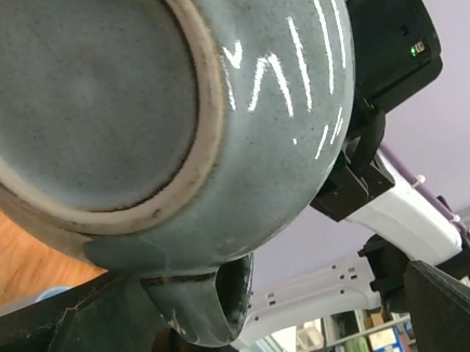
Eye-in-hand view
If the gripper were to line up with the mug at column 146, row 103, would it shift left or right? Answer: left
Depth of the mug at column 146, row 103 from the viewer? [cm] Answer: 7.3
